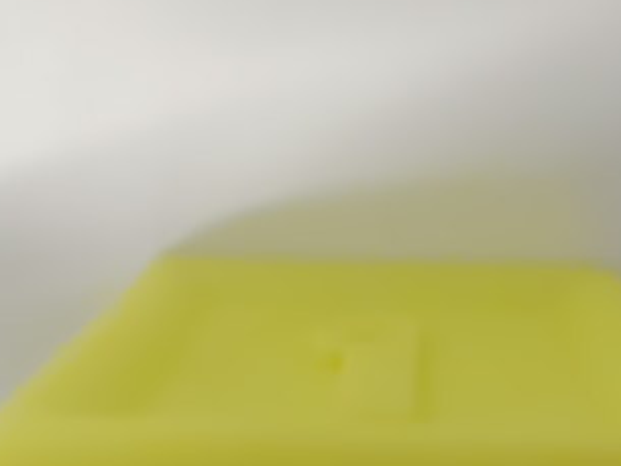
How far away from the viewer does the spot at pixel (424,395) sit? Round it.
0.08 metres
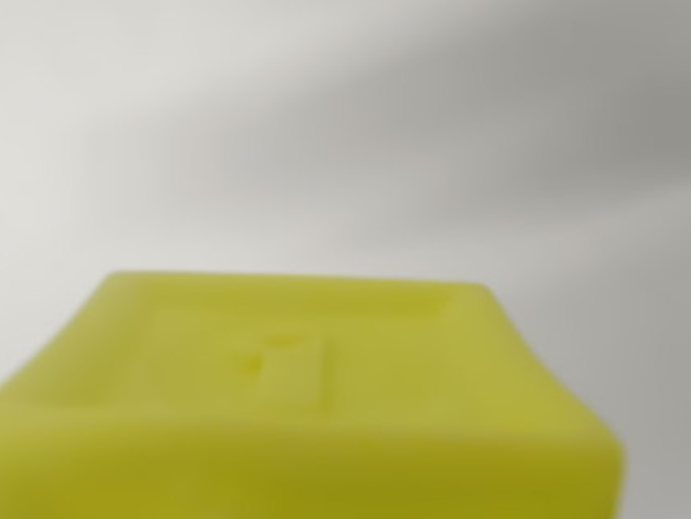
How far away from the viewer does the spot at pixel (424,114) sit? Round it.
0.30 metres
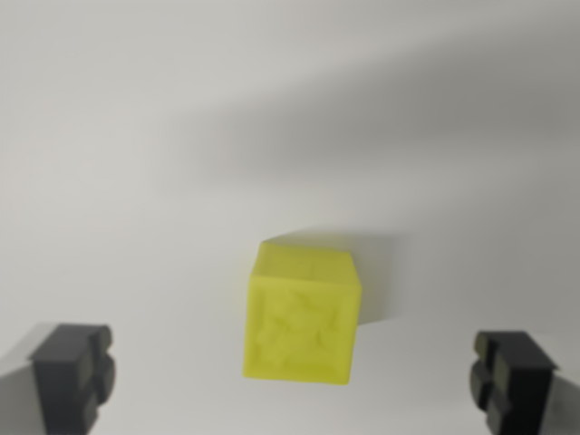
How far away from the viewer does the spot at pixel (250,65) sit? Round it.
0.24 metres
